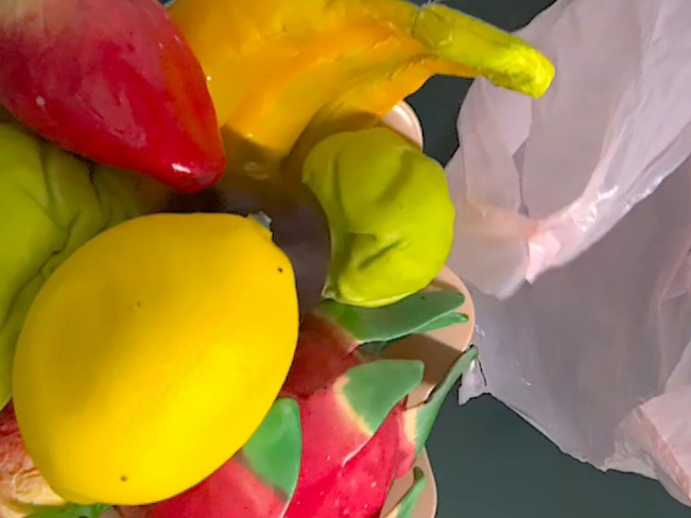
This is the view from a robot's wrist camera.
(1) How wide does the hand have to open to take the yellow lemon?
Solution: 0.071 meters
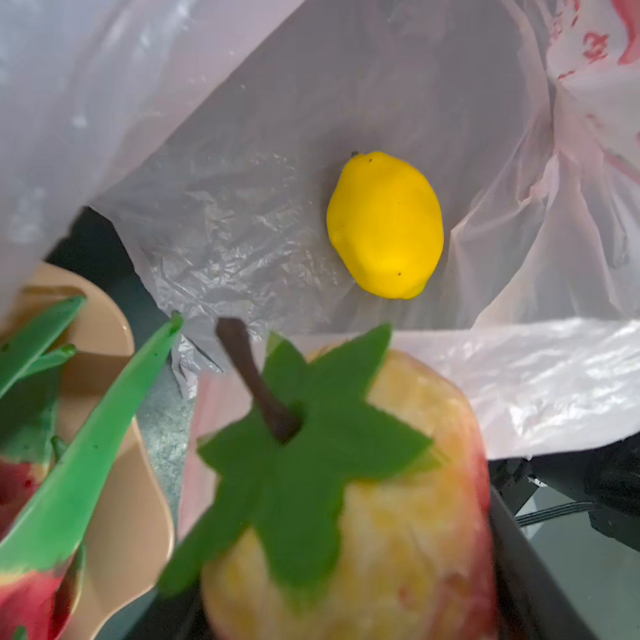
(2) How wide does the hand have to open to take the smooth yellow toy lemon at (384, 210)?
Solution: 0.073 meters
